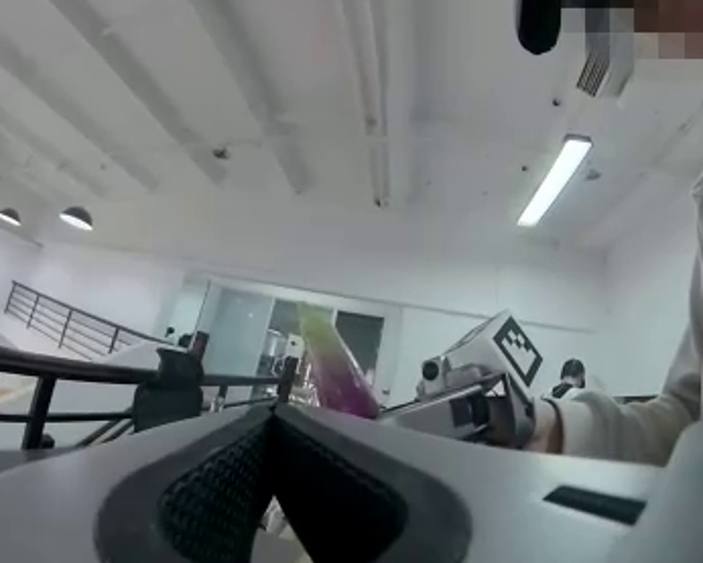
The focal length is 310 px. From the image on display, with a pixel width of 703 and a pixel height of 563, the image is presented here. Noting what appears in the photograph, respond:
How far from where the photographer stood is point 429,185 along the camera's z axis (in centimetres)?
371.8

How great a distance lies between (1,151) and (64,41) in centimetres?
349.9

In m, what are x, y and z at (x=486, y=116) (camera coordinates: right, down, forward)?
(1.300, -1.462, 2.593)

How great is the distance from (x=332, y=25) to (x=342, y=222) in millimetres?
2551

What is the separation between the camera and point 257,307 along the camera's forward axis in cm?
571.4

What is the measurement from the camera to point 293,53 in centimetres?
227.4

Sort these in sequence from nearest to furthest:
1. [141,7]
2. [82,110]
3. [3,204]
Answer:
[141,7]
[82,110]
[3,204]

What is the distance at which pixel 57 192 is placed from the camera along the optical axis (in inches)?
171.80

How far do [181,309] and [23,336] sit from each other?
12.632 ft

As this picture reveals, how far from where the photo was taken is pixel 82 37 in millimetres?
1715

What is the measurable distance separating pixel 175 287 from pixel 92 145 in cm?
268.0

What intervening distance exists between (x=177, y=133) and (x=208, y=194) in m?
1.414

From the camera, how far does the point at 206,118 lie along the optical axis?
3179 millimetres

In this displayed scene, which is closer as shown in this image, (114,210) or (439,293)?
(439,293)

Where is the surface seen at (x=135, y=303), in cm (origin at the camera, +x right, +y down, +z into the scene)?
(-364.3, 45.5, 438.8)

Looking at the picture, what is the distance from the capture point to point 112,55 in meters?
2.089

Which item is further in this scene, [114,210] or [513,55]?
[114,210]

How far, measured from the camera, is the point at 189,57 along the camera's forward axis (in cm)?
229.9

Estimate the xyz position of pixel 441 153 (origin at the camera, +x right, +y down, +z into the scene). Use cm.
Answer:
(100.3, -133.4, 315.0)

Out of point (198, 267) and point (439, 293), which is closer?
point (439, 293)

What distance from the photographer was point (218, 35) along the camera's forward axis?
1946 millimetres

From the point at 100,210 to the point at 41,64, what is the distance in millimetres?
3548

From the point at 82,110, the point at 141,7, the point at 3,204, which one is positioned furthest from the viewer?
the point at 3,204
